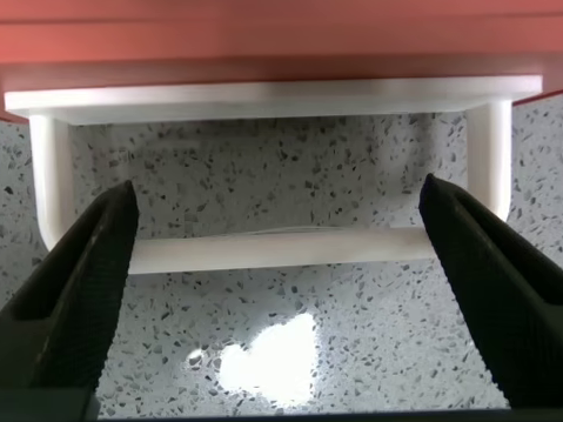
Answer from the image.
If you measured straight from the point at [343, 72] to the point at [107, 330] with a ruler, what would you get, in millimetres? Roughly is fine.

~86 mm

What depth would a depth sensor at the camera report for the point at [69, 95], in millimetres? Roughly is fine.

~94 mm

Which one's nearer, the point at [554, 207] or the point at [39, 249]?

the point at [39, 249]

Tell which is farther away: the point at [388, 285] or the point at [343, 72].

the point at [388, 285]

Looking at this photo, would you say the point at [107, 330] is nearer to the camera than the point at [98, 167]?

yes

